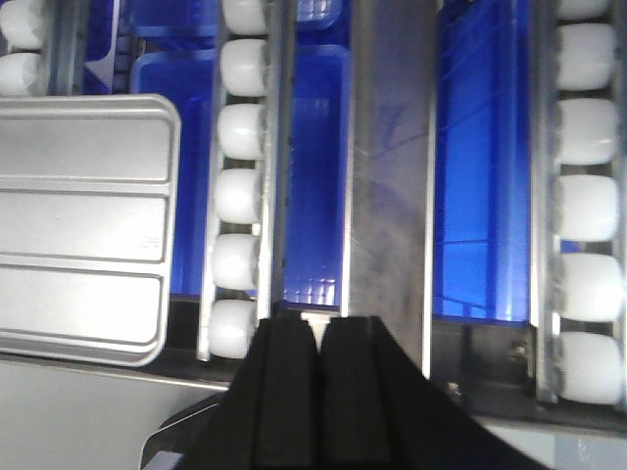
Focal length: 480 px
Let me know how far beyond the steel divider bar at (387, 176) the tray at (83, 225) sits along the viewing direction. 34mm
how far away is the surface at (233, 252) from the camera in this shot 246mm
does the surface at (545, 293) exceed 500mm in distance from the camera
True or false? false
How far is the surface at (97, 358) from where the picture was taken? 240mm
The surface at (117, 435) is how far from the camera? 1001mm
